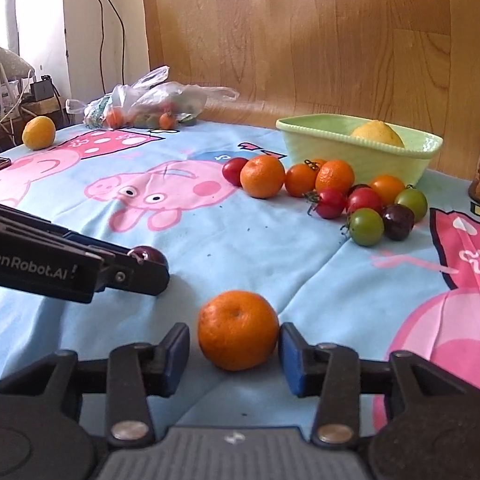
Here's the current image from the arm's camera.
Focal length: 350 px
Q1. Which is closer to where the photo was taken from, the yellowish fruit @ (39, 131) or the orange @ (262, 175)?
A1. orange

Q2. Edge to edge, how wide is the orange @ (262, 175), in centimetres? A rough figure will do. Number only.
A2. 4

